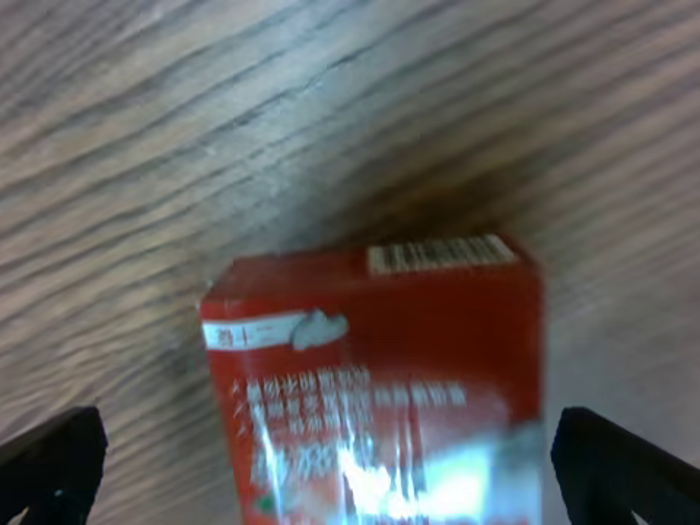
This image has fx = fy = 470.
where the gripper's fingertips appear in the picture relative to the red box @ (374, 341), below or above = below
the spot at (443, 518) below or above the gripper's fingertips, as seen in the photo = below
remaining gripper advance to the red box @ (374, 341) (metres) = 0.010
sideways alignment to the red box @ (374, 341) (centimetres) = right: 1.1
